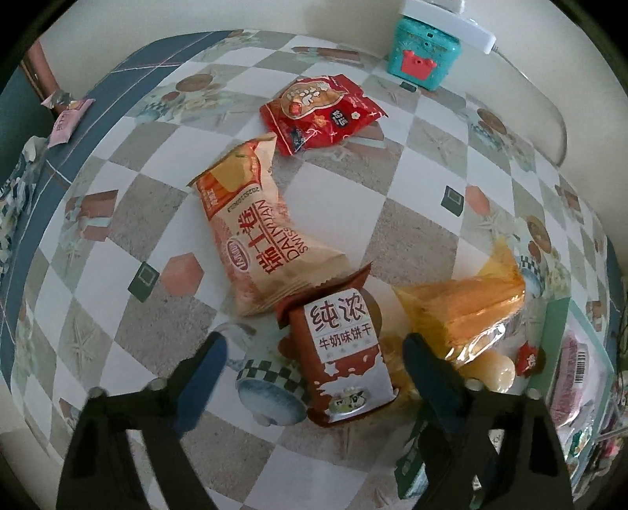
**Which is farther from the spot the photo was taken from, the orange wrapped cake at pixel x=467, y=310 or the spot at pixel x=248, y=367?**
spot at pixel x=248, y=367

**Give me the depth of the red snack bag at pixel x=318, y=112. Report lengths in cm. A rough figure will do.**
15

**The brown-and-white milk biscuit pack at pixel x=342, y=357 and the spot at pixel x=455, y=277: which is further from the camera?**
spot at pixel x=455, y=277

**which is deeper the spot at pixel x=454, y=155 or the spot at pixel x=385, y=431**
spot at pixel x=454, y=155

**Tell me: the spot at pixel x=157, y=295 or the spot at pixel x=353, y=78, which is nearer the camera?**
spot at pixel x=157, y=295

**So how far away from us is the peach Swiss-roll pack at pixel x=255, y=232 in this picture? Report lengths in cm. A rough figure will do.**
11

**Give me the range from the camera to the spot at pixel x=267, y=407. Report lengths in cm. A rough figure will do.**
12

